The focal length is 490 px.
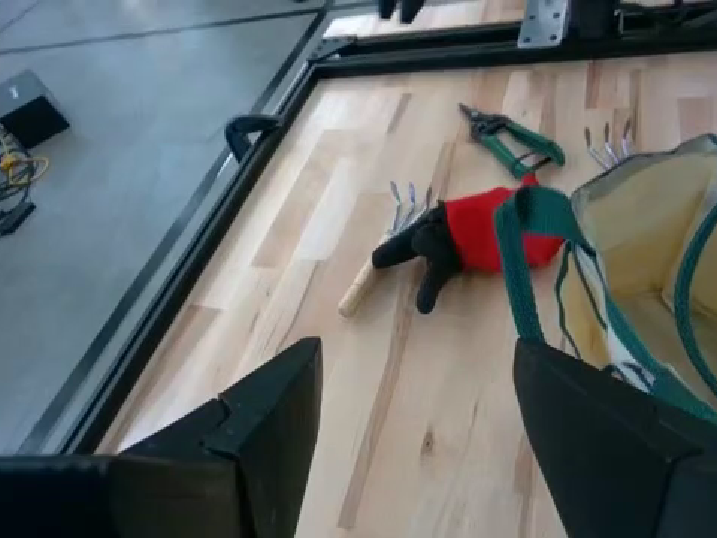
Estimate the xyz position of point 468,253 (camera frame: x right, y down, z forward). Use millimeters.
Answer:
(93, -13, 404)

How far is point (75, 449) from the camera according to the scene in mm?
403

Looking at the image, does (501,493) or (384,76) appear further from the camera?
(384,76)

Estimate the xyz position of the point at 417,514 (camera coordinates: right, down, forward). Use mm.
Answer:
(39, 162, 315)

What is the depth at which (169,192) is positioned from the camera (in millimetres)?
2209

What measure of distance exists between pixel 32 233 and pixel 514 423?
8.503ft

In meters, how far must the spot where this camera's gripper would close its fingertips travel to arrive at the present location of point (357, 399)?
0.282

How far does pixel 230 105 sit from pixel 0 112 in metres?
1.391

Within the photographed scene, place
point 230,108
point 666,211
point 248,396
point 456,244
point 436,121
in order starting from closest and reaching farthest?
1. point 248,396
2. point 666,211
3. point 456,244
4. point 436,121
5. point 230,108

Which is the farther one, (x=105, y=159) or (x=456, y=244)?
(x=105, y=159)

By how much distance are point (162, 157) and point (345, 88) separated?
200.4 cm

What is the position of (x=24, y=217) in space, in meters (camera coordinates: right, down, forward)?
(-1.645, -0.254, 2.427)

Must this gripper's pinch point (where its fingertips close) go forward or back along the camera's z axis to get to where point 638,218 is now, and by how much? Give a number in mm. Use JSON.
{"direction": "forward", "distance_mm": 183}

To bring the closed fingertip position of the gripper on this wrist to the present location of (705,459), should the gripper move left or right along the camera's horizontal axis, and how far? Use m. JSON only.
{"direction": "right", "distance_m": 0.027}

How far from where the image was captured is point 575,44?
55.5 centimetres

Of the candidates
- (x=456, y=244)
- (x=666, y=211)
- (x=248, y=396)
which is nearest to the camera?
(x=248, y=396)

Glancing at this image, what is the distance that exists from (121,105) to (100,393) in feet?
9.645

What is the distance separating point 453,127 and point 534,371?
19.60 inches

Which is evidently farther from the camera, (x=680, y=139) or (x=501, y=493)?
(x=680, y=139)

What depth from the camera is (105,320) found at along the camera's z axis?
1811mm

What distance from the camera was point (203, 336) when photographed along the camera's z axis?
464 millimetres

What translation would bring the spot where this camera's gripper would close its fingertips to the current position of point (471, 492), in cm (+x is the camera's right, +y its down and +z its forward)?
(6.0, 12.7, 20.5)

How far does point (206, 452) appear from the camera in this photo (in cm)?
5.9

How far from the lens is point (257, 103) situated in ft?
8.154

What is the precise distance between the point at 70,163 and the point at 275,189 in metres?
2.561

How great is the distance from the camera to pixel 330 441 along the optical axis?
1.192ft

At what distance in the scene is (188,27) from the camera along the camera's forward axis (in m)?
3.365
